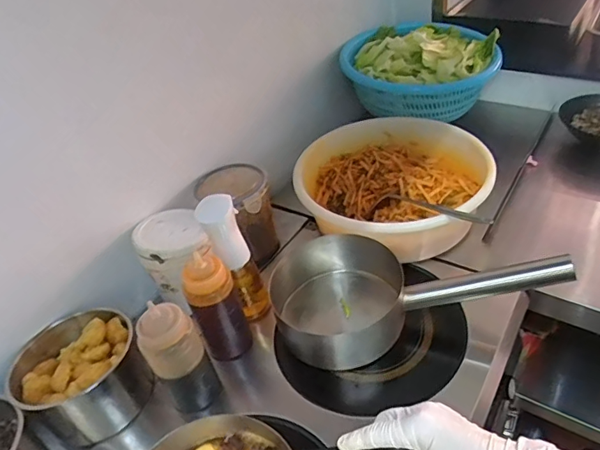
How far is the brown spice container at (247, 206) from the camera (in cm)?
90.9
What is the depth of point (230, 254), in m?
0.72
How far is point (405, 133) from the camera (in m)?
0.89
